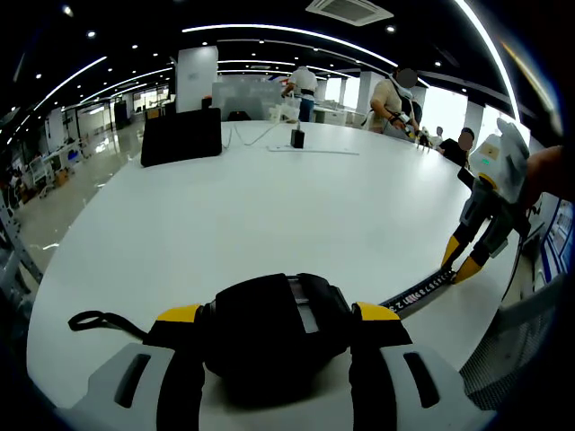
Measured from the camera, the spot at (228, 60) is 437.9 cm away.
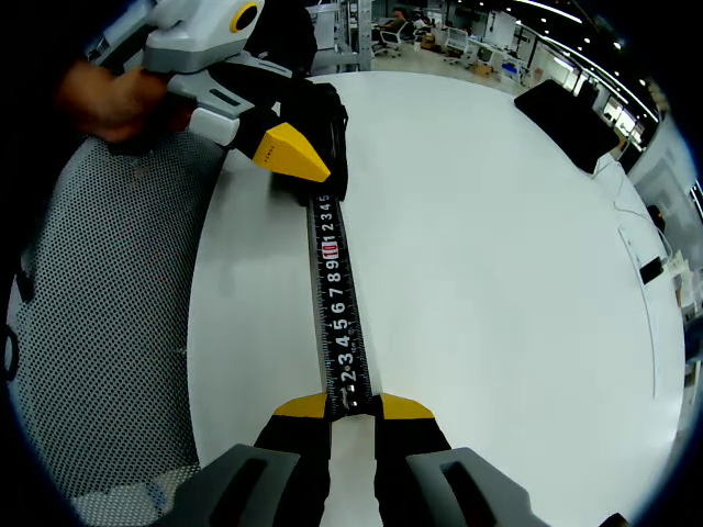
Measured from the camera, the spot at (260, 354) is 13.6 cm away.
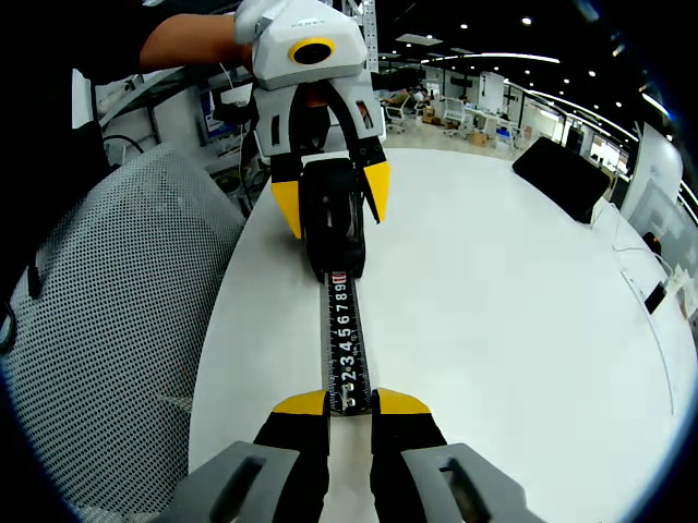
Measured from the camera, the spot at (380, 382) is 13.2 cm away.
